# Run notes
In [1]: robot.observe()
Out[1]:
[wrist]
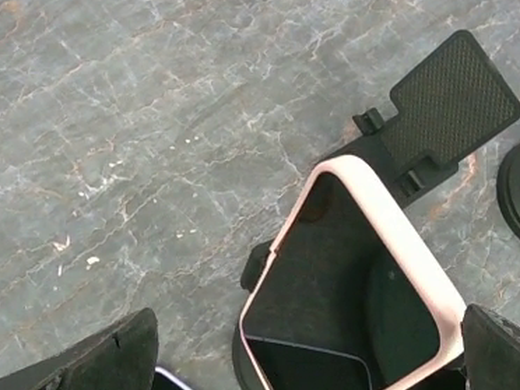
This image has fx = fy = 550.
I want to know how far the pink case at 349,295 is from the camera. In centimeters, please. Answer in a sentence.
The camera is 19.4 centimeters from the pink case at 349,295.
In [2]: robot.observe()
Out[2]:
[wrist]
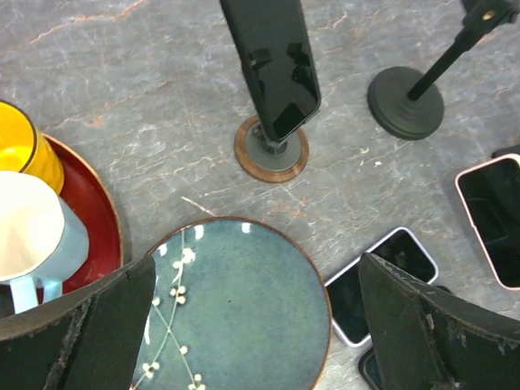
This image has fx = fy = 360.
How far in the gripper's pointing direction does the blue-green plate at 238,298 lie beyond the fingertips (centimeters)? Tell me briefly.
About 9.3 centimeters, forward only.
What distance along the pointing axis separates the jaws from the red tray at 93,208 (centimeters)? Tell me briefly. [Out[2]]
About 16.6 centimeters along the axis.
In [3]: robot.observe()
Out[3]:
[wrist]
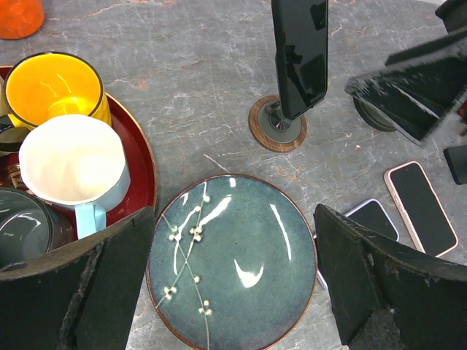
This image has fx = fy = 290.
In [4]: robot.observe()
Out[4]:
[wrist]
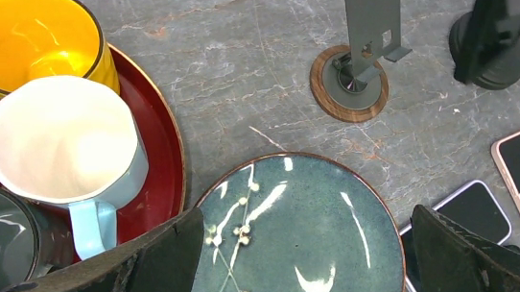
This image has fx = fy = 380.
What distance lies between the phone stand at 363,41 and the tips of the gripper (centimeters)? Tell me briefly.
Close to 23.6 centimeters.
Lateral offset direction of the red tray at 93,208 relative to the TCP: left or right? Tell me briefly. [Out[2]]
Left, I think.
